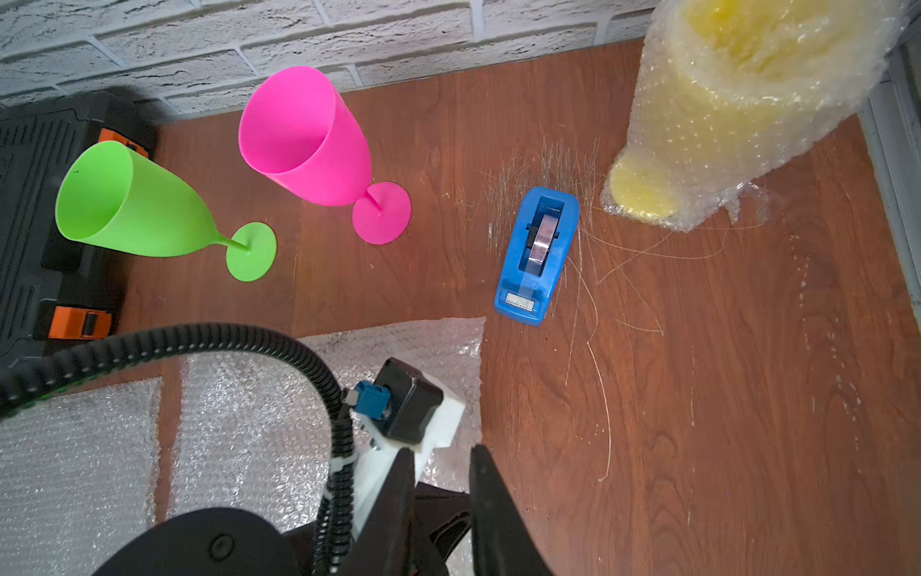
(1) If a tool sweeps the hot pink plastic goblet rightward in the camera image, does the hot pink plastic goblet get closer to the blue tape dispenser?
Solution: yes
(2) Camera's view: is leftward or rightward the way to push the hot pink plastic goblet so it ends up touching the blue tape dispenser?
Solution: rightward
